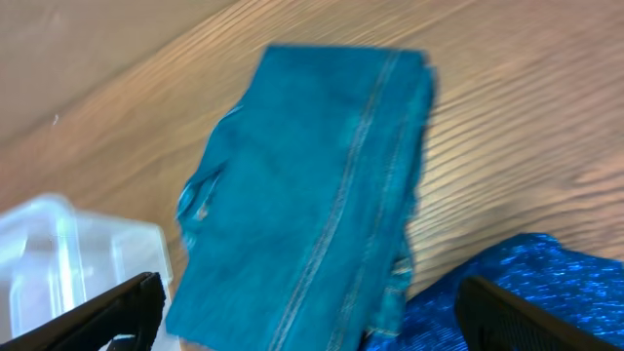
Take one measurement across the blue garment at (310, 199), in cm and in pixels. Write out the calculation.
Real span ≈ 22.9 cm
Endpoints: (187, 184), (411, 212)
Span in pixels = √((411 - 187)² + (212 - 184)²) = 226 px
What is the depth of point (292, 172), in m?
0.299
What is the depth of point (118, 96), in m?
0.449
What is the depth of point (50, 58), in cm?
40.7
